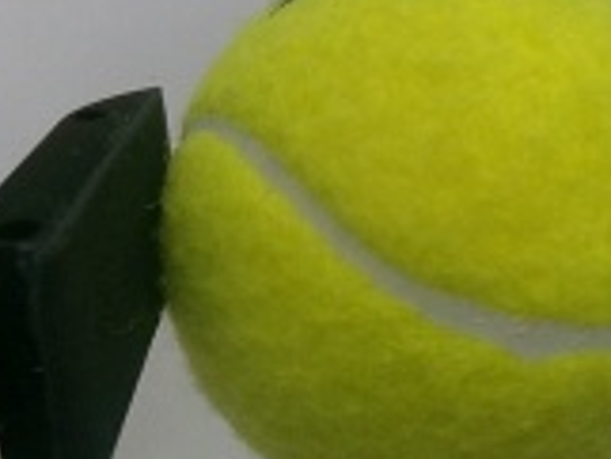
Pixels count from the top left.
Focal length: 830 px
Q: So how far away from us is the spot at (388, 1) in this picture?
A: 90 millimeters
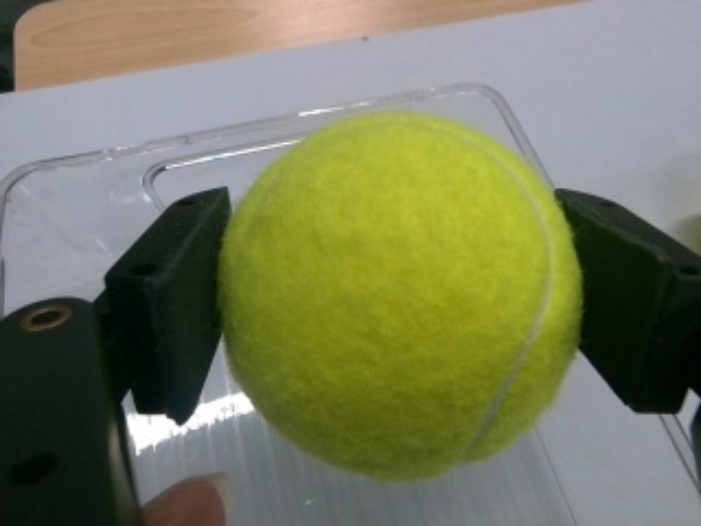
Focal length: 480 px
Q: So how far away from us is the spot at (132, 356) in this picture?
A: 79 millimeters
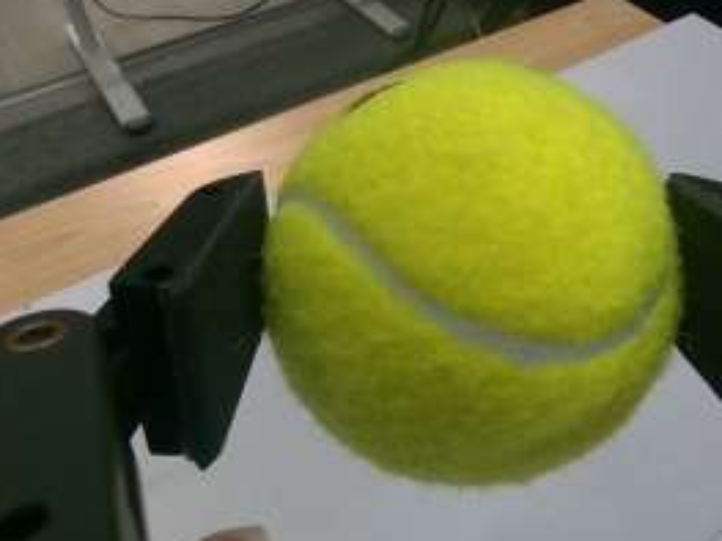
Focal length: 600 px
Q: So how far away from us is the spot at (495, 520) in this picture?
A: 260 millimeters
